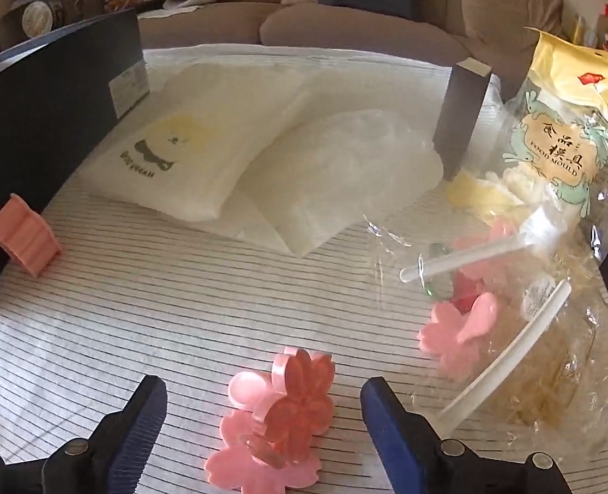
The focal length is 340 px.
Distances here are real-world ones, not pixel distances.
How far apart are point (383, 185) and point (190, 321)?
0.14 m

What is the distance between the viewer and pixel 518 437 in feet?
0.39

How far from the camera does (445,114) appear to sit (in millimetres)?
226

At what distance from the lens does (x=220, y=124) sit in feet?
0.73

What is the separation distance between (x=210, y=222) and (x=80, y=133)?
174 mm

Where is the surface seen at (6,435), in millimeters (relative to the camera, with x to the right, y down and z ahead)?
(-143, 88, 95)

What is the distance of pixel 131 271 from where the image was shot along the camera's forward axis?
0.555 ft

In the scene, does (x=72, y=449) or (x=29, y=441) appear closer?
(x=72, y=449)

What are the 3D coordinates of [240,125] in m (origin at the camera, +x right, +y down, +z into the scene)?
(-0.042, -0.086, 0.223)

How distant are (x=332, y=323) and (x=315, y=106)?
18.1cm

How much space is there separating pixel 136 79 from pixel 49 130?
0.508 ft

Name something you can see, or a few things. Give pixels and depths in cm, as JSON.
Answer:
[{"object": "pink ridged block", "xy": [25, 240], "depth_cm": 14.8}, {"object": "pink flower moulds", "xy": [277, 428], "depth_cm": 9.6}, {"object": "bench", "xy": [172, 319], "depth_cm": 15.2}]

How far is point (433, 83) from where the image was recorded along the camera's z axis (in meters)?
0.39

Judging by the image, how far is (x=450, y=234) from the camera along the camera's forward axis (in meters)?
0.21

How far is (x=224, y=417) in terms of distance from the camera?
0.392ft

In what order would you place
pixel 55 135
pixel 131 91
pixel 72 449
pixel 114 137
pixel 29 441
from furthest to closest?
pixel 131 91 → pixel 114 137 → pixel 55 135 → pixel 29 441 → pixel 72 449

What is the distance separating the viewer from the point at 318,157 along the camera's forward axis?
0.22 meters

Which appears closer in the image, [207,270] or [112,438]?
[112,438]
